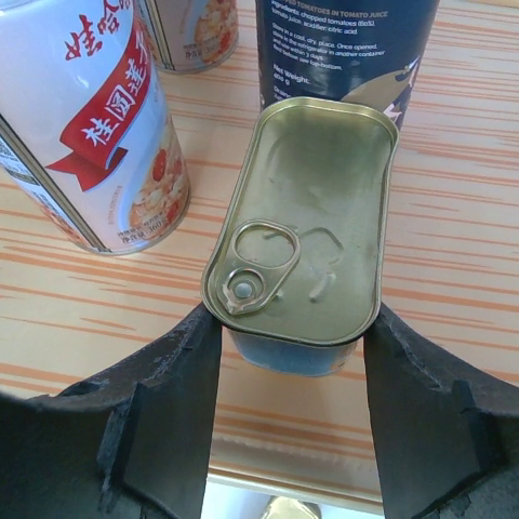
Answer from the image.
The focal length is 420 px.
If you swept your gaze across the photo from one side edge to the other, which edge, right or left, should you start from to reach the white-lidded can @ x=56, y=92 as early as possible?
left
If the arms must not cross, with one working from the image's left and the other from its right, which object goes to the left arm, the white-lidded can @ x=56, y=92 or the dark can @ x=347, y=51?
the white-lidded can
